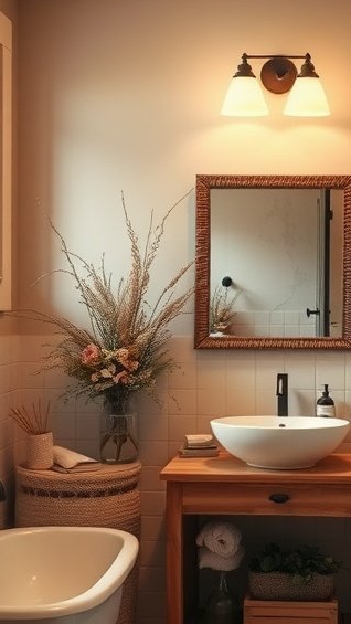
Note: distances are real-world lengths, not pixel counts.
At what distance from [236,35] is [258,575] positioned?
82.6 inches

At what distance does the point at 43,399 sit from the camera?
4.27m

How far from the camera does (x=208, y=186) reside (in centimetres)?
418

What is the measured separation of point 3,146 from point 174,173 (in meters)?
0.68

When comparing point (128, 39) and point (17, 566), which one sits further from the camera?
point (128, 39)

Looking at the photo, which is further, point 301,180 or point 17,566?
point 301,180

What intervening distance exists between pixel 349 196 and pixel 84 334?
1.17 meters

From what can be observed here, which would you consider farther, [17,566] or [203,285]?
[203,285]

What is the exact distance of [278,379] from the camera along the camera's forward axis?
13.6ft

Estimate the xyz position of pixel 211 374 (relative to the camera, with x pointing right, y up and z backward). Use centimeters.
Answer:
(14, -25, -423)

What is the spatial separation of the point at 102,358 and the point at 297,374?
0.80 meters

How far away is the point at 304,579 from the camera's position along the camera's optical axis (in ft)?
12.6

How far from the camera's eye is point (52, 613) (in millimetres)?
2629

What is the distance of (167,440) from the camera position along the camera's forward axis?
4235 millimetres

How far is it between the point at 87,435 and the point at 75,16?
1.67 metres

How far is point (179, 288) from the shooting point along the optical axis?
4.23 m

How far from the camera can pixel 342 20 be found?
4166mm

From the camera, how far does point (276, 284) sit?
4.13 meters

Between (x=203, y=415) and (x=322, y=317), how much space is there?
62cm

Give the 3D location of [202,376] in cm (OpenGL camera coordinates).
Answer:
(11, -26, -423)

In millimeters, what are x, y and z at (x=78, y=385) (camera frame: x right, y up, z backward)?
(-385, -296, -4235)
